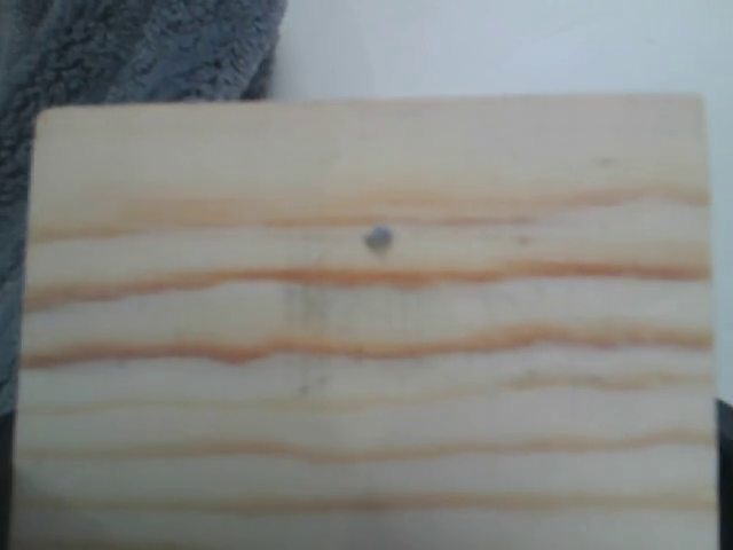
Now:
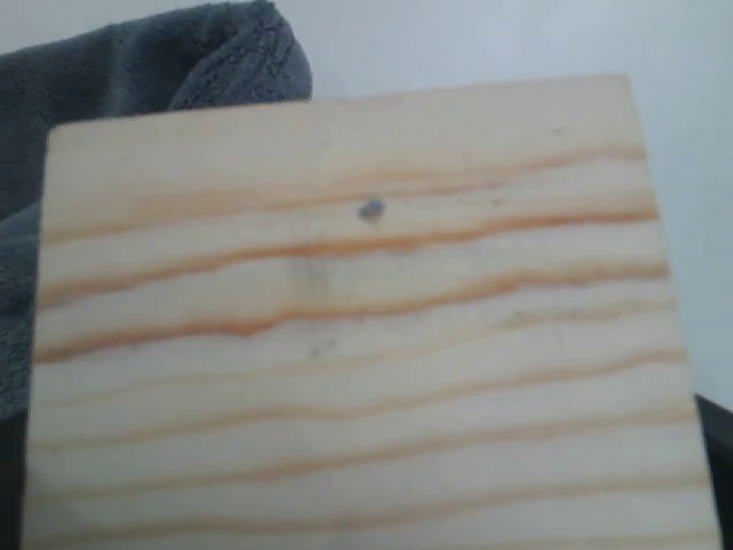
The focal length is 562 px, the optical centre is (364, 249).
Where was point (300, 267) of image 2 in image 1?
moved
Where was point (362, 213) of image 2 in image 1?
moved
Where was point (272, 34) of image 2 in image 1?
out of view
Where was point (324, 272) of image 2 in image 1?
moved
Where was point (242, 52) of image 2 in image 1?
out of view
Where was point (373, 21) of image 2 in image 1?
out of view
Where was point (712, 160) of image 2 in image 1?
out of view
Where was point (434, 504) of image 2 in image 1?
out of view
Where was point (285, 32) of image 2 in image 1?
out of view
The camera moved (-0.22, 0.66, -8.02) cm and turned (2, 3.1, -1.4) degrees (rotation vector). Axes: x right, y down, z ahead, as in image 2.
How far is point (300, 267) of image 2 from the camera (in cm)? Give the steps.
Match in image 1: it moved, so can't triangulate
Depth ≈ 6.8 cm
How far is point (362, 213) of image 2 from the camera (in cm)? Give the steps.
Match in image 1: it moved, so can't triangulate
Depth ≈ 6.9 cm
